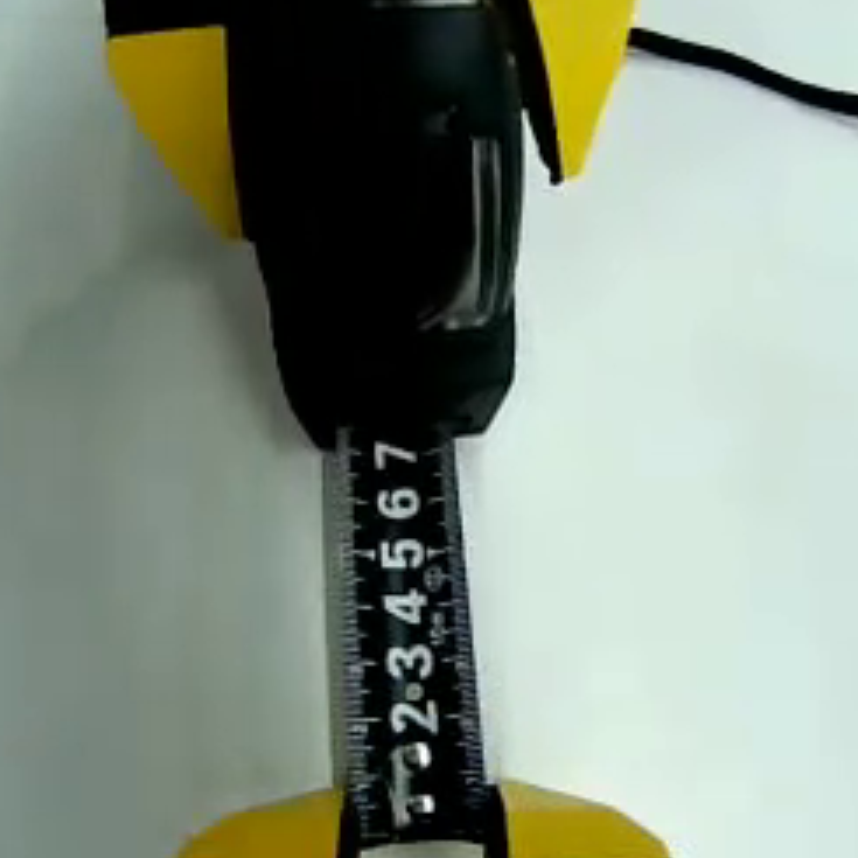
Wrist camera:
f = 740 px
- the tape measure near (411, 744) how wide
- 2.3 centimeters.
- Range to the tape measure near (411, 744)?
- 11.7 centimeters.
